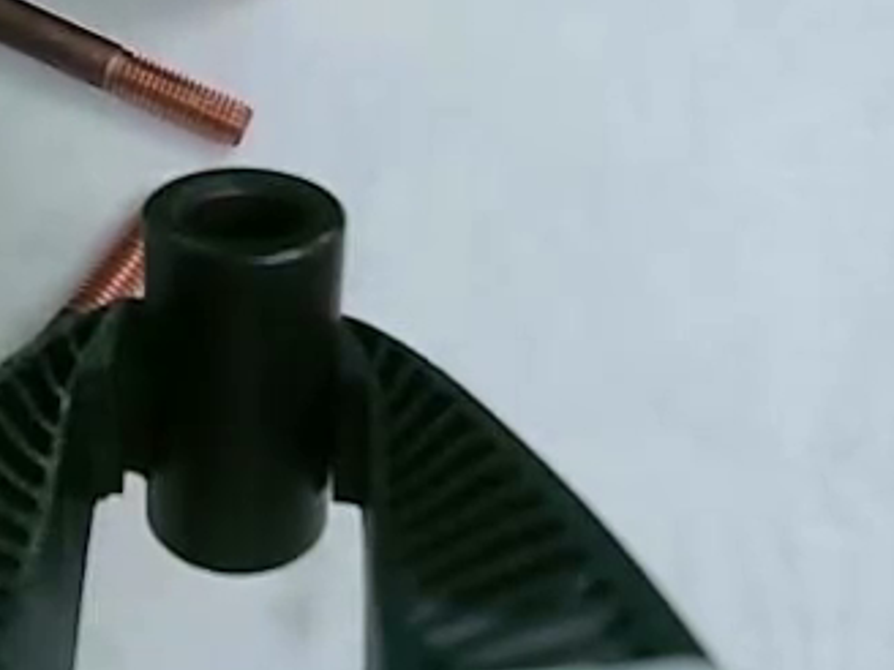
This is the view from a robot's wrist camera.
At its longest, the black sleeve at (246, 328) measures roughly 44 millimetres.
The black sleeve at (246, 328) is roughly 20 millimetres across.
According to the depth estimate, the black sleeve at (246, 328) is 121 millimetres from the camera.
